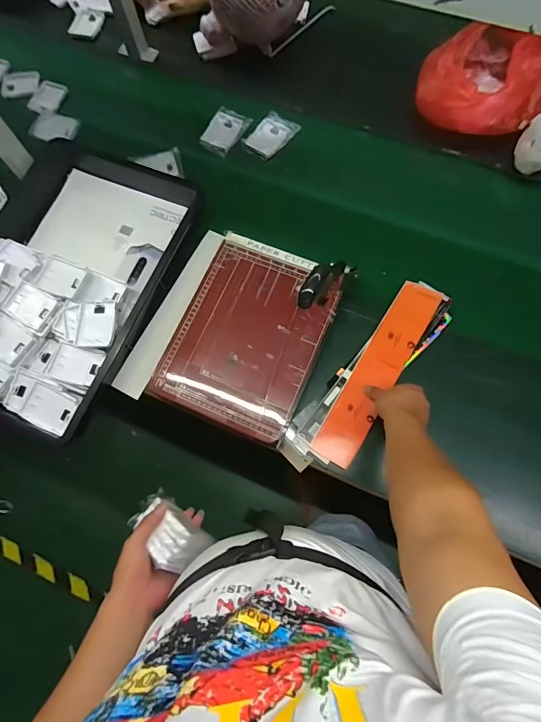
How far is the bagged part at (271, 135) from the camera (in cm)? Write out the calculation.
Edges: (286, 119), (255, 153)
True span: about 10.5 cm
Span in the image = sqrt((286 - 255)^2 + (153 - 119)^2) = 46 px
Focal length: about 400 px
Depth = focal length * true span / span in the image = 400 * 10.5 / 46 = 91.3 cm
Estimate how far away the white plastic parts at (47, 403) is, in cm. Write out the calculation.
Edges: (9, 386), (72, 418)
True span: about 12.7 cm
Span in the image = sqrt((72 - 9)^2 + (418 - 386)^2) = 71 px
Depth = focal length * true span / span in the image = 400 * 12.7 / 71 = 71.5 cm
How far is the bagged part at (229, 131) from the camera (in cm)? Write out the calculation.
Edges: (236, 112), (212, 151)
True span: about 10.5 cm
Span in the image = sqrt((236 - 212)^2 + (151 - 112)^2) = 46 px
Depth = focal length * true span / span in the image = 400 * 10.5 / 46 = 91.3 cm
